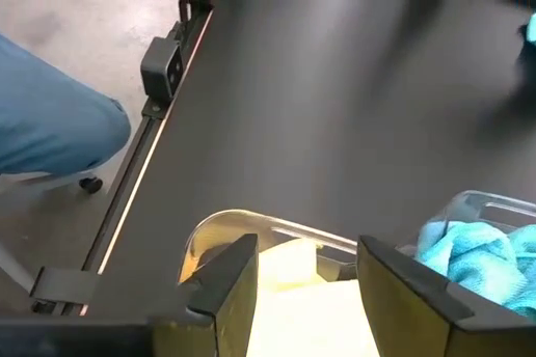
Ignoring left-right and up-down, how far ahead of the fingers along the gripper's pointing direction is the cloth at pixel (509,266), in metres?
roughly 0.104 m
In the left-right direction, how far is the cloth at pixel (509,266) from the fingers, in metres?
right: 0.150 m
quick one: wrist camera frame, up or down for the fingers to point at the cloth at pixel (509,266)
down
